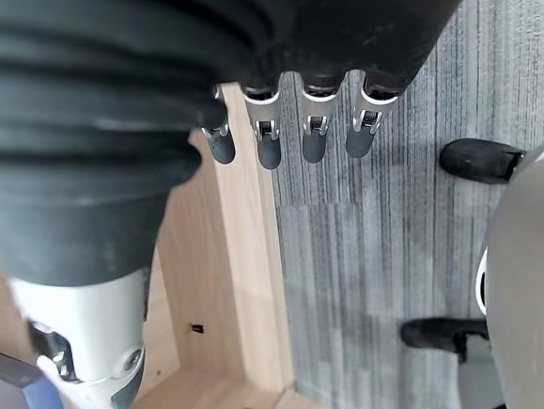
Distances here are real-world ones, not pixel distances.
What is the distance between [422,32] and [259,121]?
7.7 centimetres

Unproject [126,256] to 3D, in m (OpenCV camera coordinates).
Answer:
(-0.030, 0.011, 0.059)

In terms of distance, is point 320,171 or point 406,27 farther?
point 320,171

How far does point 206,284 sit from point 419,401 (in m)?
0.540

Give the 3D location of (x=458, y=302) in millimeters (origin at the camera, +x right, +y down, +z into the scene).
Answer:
(351, 185, 566)

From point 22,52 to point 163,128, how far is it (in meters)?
0.021

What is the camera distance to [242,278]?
2.258 feet

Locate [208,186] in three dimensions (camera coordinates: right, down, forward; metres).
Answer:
(-0.150, -0.042, 0.691)

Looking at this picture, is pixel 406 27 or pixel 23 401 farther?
pixel 23 401

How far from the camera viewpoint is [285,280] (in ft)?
2.360

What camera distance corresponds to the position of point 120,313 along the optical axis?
62mm

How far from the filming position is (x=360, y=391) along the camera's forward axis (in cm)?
67.7

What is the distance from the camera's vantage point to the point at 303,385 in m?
0.734

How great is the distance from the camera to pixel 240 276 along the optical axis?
69.0cm

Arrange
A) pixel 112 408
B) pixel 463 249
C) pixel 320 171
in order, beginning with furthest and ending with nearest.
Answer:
pixel 320 171
pixel 463 249
pixel 112 408

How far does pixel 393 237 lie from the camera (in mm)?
602

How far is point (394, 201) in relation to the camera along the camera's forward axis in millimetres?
592

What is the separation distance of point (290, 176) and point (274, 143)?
0.518 meters

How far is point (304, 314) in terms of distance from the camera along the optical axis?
70.9 centimetres

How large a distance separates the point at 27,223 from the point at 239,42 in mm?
48

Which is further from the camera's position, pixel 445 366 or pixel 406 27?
pixel 445 366

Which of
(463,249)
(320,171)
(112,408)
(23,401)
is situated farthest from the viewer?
(320,171)

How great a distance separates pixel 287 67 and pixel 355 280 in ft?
2.074
